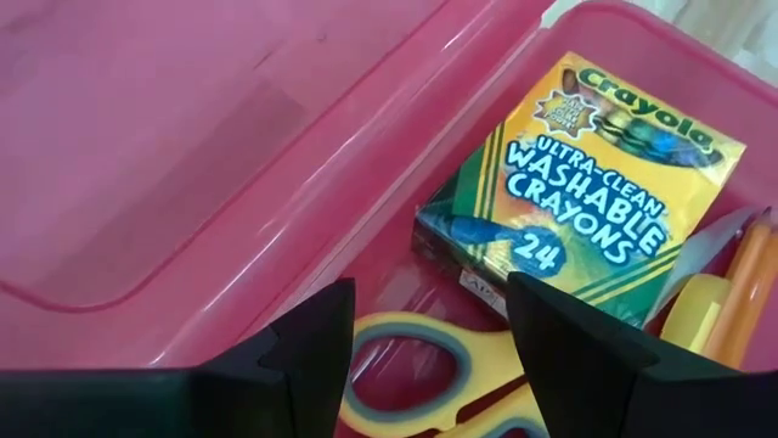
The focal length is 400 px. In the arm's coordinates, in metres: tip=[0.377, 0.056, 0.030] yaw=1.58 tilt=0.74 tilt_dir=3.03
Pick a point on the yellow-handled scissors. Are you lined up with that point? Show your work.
Yellow-handled scissors: at (481, 351)
Where the gripper would land if lowered vertically: (414, 309)
Gap right in the picture ≈ 0.022 m
Gap up in the picture ≈ -0.014 m
Picture right, in the arm's axes = (cos(yaw), sin(yaw)) = (cos(1.58), sin(1.58)) = (-0.009, 1.000)
Picture up, in the arm's axes = (-sin(yaw), cos(yaw)) = (-1.000, -0.009)
Move = gap right * picture right + gap up * picture up = 0.022 * (-0.009, 1.000) + (-0.014) * (-1.000, -0.009) = (0.014, 0.022) m
New position = tip + move = (0.377, 0.056) + (0.014, 0.022) = (0.391, 0.078) m
Length of the move = sqrt(0.014^2 + 0.022^2) = 0.026 m
Lined up (within 0.02 m)? 0.026 >= 0.02, so no
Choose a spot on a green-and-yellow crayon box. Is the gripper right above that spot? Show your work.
Green-and-yellow crayon box: at (574, 202)
Where the gripper would land if lowered vertically: (414, 309)
Gap right in the picture ≈ 0.048 m
Gap up in the picture ≈ 0.030 m
Picture right, in the arm's axes = (cos(yaw), sin(yaw)) = (cos(1.58), sin(1.58)) = (-0.009, 1.000)
Picture up, in the arm's axes = (-sin(yaw), cos(yaw)) = (-1.000, -0.009)
Move = gap right * picture right + gap up * picture up = 0.048 * (-0.009, 1.000) + 0.030 * (-1.000, -0.009) = (-0.030, 0.048) m
New position = tip + move = (0.377, 0.056) + (-0.030, 0.048) = (0.347, 0.104) m
Length of the move = sqrt((-0.030)^2 + 0.048^2) = 0.057 m
Lined up (within 0.02 m)? 0.057 >= 0.02, so no
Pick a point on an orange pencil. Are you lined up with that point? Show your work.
Orange pencil: at (742, 273)
Where the gripper would land if lowered vertically: (414, 309)
Gap right in the picture ≈ 0.127 m
Gap up in the picture ≈ 0.014 m
Picture right, in the arm's axes = (cos(yaw), sin(yaw)) = (cos(1.58), sin(1.58)) = (-0.009, 1.000)
Picture up, in the arm's axes = (-sin(yaw), cos(yaw)) = (-1.000, -0.009)
Move = gap right * picture right + gap up * picture up = 0.127 * (-0.009, 1.000) + 0.014 * (-1.000, -0.009) = (-0.015, 0.127) m
New position = tip + move = (0.377, 0.056) + (-0.015, 0.127) = (0.362, 0.183) m
Length of the move = sqrt((-0.015)^2 + 0.127^2) = 0.128 m
Lined up (within 0.02 m)? 0.128 >= 0.02, so no
